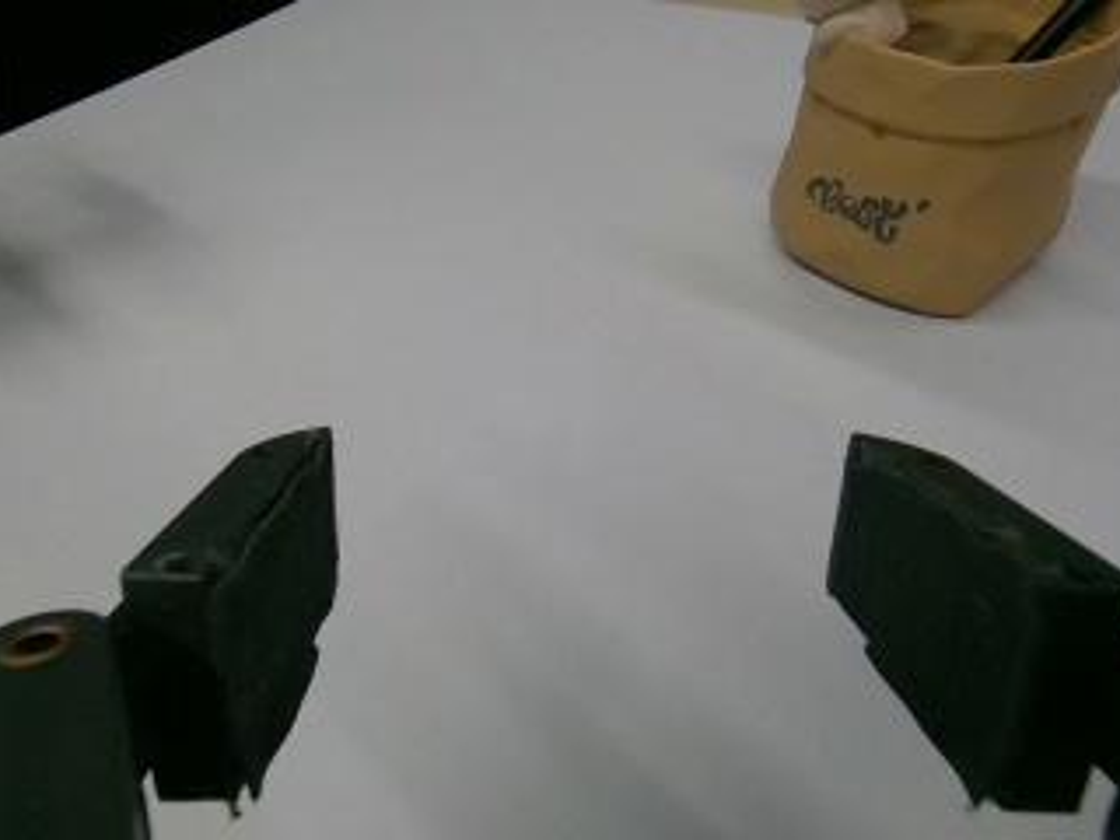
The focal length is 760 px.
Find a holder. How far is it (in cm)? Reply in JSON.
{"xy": [943, 159], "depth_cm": 19.9}
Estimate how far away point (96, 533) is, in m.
0.238
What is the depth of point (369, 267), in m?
0.314
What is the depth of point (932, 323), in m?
0.231
